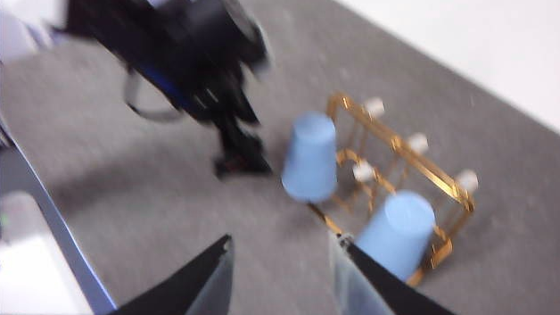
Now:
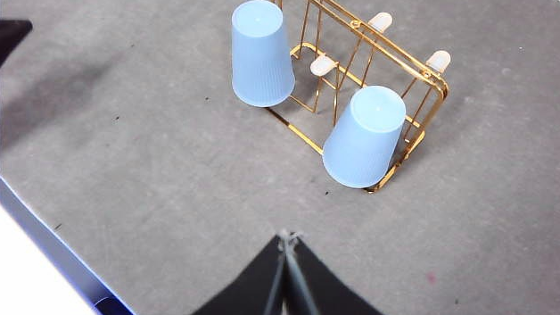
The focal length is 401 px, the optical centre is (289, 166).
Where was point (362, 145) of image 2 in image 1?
[391, 242]
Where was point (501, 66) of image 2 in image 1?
[527, 196]
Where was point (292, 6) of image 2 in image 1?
[342, 122]
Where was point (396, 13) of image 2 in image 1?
[432, 140]
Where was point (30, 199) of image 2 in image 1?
[90, 251]
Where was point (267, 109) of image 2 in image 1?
[308, 205]
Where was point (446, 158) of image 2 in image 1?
[471, 273]
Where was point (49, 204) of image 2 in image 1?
[104, 258]
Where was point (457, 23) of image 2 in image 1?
[486, 154]
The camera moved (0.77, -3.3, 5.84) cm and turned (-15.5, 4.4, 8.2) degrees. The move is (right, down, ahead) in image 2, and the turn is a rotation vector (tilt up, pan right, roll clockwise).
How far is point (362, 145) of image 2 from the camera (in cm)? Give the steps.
In image 1: (391, 242)
Lens distortion: small
Corrected for the turn = (391, 242) rotated by (15.5, -4.4, -8.2) degrees = (360, 120)
Parallax in y = 120 - 145 = -25 px
Pixels from centre = 120 - 166 = -46 px
Depth = (focal length * move down - pixels from centre * move ahead) / parallax = (401 * (-3.3) - (-46) * 5.84) / (-25) = (-1323.3 - (-268.64)) / (-25) = -1054.66 / (-25) = 42.2 cm
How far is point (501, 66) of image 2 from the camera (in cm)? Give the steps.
In image 1: (527, 196)
Lens distortion: small
Corrected for the turn = (527, 196) rotated by (15.5, -4.4, -8.2) degrees = (487, 56)
Parallax in x = 487 - 501 = -14 px
Pixels from centre = 487 - 289 = 198 px
Depth = (focal length * move right - pixels from centre * move ahead) / parallax = (401 * 0.77 - 198 * 5.84) / (-14) = (308.77 - 1156.32) / (-14) = -847.55 / (-14) = 60.5 cm
